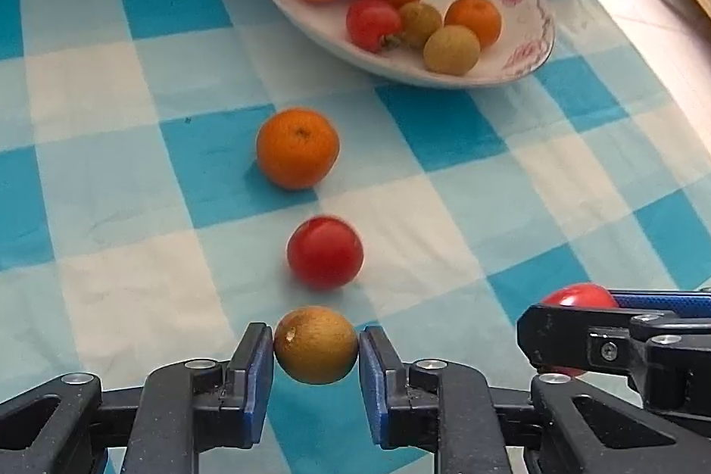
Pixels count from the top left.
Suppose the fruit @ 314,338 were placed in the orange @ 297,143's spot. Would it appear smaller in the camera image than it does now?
yes
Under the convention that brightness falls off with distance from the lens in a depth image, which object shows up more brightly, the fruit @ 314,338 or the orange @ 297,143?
the fruit
